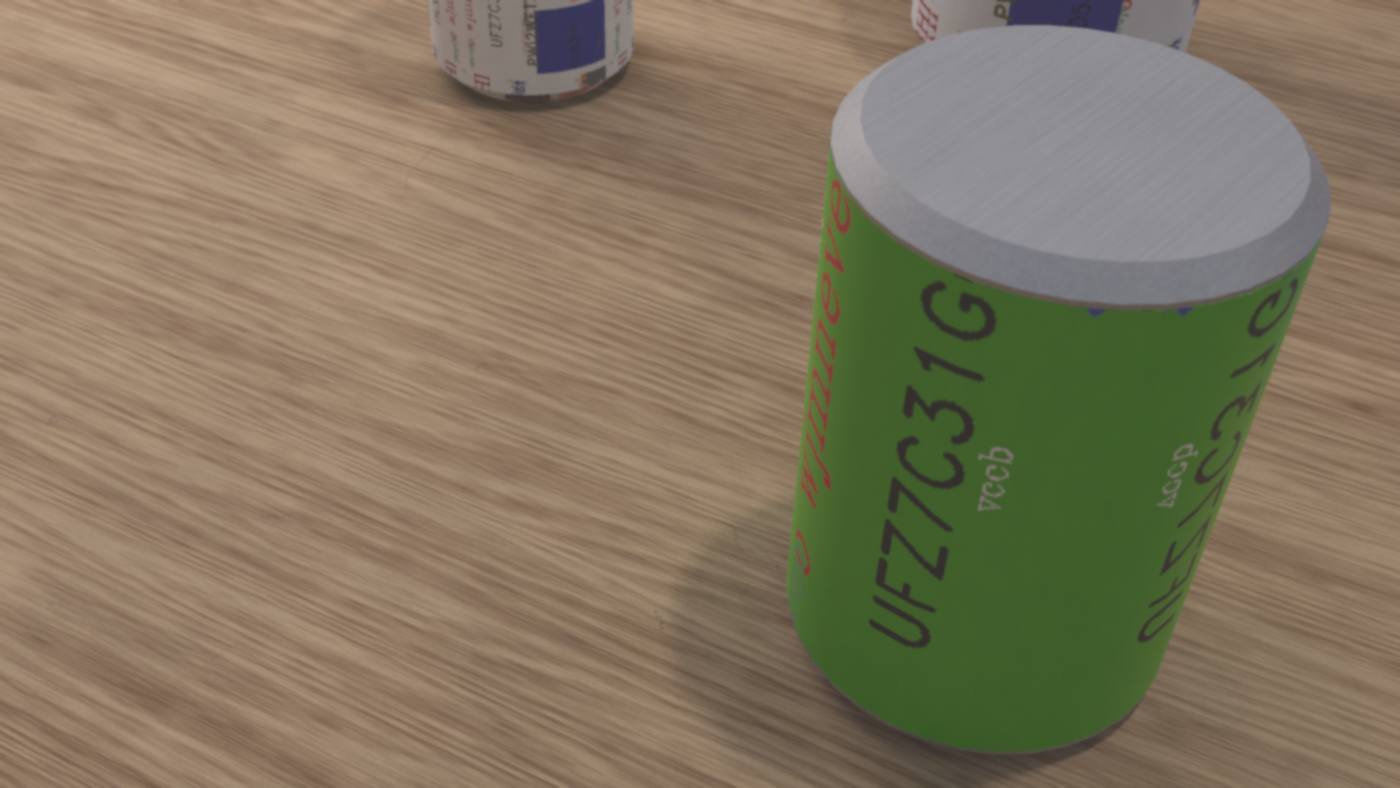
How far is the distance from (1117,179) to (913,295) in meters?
0.034

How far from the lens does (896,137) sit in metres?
0.215

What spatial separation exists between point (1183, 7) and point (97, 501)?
32.3 cm

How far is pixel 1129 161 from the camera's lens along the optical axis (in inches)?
8.32

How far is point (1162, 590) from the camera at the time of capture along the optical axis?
241 mm

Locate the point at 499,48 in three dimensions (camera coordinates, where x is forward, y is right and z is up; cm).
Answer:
(41.4, -5.7, 9.8)

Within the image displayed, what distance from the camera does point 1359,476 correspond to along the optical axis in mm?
322

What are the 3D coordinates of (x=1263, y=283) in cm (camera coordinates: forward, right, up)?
(19.7, 7.6, 1.5)

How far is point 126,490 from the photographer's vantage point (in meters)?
0.309

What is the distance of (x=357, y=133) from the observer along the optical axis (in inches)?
16.40

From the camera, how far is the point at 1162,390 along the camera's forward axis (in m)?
0.204

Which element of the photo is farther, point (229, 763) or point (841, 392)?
point (229, 763)

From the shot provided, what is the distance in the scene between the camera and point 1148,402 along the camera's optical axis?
0.672ft

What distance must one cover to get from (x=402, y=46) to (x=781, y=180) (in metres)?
0.135

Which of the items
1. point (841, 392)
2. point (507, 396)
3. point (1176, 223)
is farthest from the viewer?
point (507, 396)

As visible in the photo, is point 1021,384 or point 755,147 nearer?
point 1021,384

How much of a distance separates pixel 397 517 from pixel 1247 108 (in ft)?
0.598

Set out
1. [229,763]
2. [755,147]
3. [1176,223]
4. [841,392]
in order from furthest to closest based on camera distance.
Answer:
[755,147], [229,763], [841,392], [1176,223]

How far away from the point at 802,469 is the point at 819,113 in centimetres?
19.8

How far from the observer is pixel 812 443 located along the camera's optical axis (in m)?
0.249

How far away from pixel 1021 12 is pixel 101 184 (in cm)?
26.1

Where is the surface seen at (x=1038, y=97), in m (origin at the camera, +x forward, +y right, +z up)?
(0.224, 0.052, 0.046)
